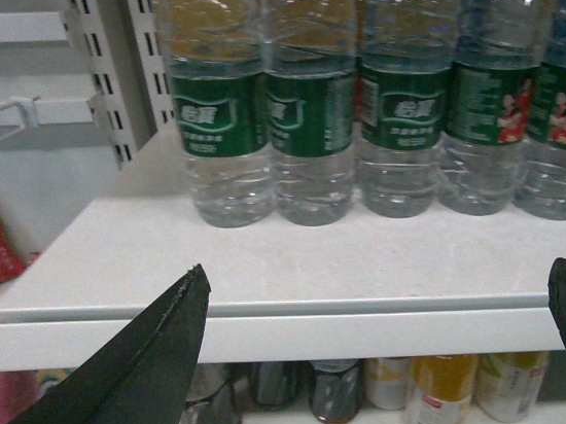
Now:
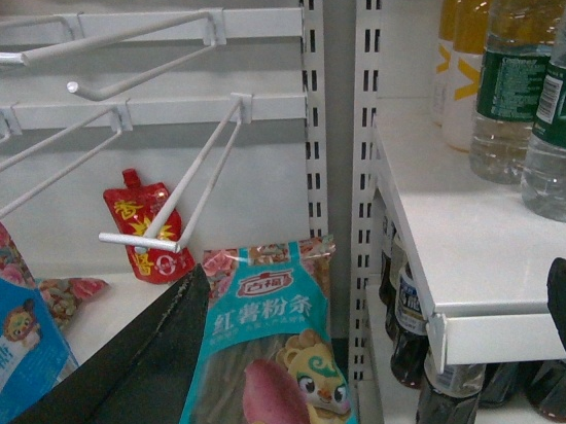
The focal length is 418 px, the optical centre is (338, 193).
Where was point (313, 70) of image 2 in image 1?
[104, 74]
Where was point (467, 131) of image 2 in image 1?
hidden
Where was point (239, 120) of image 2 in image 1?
[22, 124]
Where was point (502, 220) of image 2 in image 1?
[161, 225]
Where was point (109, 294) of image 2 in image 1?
out of view
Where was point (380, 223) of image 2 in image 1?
hidden
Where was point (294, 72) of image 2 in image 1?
[84, 76]
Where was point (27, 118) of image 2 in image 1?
out of view
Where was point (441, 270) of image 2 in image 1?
[38, 275]
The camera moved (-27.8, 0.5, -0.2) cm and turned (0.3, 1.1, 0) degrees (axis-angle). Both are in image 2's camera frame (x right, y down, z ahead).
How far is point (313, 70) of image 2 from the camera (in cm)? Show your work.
Match in image 1: (104, 74)
Lens distortion: small
With the camera's turn undone = (104, 74) rotated by (-0.3, -1.1, 0) degrees = (94, 75)
Disparity in x = 94 - 313 = -219 px
Pixels from centre = 94 - 338 = -244 px
Depth = (focal length · move right - pixels from centre · move ahead) / disparity = (418 · (-27.8) - (-244) · (-0.2)) / (-219) = (-11620.4 - 48.8) / (-219) = -11669.2 / (-219) = 53.3 cm
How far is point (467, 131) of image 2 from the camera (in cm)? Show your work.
Match in image 1: hidden, so can't triangulate
Depth by eye ≈ 42.3 cm
